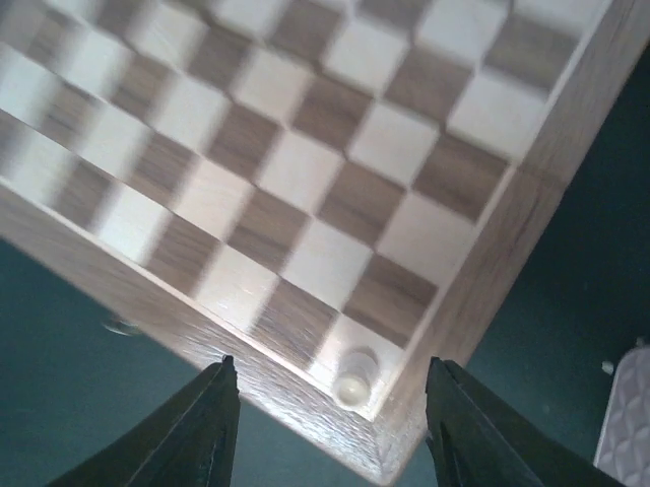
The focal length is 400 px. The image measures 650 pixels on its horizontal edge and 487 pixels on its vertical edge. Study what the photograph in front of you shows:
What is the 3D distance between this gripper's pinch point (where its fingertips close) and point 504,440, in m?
0.05

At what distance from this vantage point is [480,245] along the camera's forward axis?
0.16 meters

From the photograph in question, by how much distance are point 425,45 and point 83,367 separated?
0.774 feet

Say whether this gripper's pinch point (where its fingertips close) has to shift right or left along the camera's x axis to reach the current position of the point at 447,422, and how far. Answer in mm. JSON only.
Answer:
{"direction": "right", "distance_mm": 23}

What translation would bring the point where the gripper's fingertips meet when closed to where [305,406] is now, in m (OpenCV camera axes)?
(-0.009, 0.036, 0.073)

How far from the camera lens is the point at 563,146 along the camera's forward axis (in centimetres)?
15.7

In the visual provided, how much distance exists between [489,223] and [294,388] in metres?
0.11

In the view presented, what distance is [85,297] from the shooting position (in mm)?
217

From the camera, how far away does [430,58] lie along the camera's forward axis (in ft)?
0.55

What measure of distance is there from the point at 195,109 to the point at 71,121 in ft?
0.22

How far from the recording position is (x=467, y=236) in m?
0.16

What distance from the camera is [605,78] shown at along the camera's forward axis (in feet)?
0.51

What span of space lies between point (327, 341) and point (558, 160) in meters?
0.12

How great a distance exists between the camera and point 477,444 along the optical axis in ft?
0.21

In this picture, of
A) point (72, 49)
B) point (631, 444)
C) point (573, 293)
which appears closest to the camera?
point (631, 444)

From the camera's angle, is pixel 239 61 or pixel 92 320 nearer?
pixel 239 61

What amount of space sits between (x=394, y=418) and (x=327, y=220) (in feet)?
0.28

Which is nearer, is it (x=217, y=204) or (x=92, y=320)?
(x=217, y=204)

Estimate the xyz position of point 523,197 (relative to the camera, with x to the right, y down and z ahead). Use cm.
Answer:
(8.1, -1.9, 15.8)

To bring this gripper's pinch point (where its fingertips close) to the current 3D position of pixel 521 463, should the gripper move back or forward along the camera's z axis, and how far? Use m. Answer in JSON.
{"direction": "back", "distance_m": 0.044}

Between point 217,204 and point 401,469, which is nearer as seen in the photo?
point 401,469

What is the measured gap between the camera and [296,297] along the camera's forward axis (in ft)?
0.56

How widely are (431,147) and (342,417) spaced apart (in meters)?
0.12

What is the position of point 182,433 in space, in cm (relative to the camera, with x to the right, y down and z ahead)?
(-2.2, 3.0, 6.2)

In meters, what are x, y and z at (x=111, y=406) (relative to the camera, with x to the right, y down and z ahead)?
(-0.112, 0.086, 0.210)

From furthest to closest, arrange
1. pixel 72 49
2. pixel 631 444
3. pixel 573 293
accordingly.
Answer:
pixel 72 49 → pixel 573 293 → pixel 631 444

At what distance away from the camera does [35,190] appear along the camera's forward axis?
199 mm
